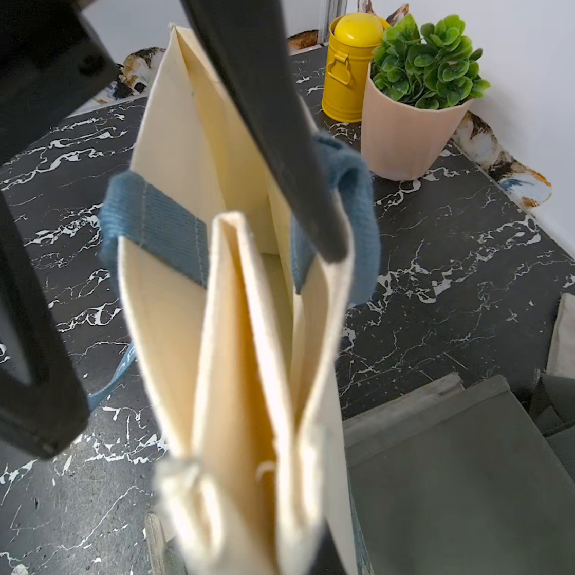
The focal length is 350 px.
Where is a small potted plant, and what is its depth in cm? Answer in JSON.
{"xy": [424, 78], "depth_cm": 39.9}
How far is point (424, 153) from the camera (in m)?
0.451
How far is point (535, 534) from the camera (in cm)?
25.0
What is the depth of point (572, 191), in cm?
44.5
